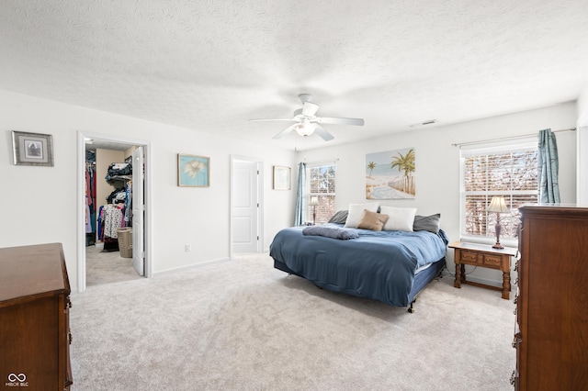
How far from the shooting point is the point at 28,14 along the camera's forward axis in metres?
1.56

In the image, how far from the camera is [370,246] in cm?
275

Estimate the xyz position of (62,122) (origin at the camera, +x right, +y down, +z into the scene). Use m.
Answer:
(-2.85, -0.90, 3.09)

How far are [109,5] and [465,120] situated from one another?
428 cm

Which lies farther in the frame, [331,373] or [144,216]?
[144,216]

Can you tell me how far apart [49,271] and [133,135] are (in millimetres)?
2991

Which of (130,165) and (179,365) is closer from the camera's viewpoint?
(179,365)

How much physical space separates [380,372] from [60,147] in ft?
13.6

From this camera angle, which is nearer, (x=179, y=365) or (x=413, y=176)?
(x=179, y=365)

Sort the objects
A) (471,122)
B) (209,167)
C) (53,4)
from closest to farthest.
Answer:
(53,4)
(471,122)
(209,167)

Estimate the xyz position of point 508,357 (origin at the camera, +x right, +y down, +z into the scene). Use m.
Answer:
(1.65, 1.25, 1.93)

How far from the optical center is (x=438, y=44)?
6.15 feet

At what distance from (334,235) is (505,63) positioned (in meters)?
2.30

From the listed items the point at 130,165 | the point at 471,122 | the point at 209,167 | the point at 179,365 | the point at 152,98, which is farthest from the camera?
the point at 130,165

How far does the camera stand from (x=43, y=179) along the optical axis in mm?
2973

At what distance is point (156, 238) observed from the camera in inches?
154

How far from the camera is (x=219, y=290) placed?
10.8 ft

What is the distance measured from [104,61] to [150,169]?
77.7 inches

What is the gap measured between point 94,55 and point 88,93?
1008mm

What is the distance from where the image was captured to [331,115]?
3.51m

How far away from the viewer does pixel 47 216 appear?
118 inches

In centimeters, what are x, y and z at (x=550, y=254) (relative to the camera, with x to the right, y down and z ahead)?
(112, 26, 110)

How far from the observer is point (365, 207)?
175 inches
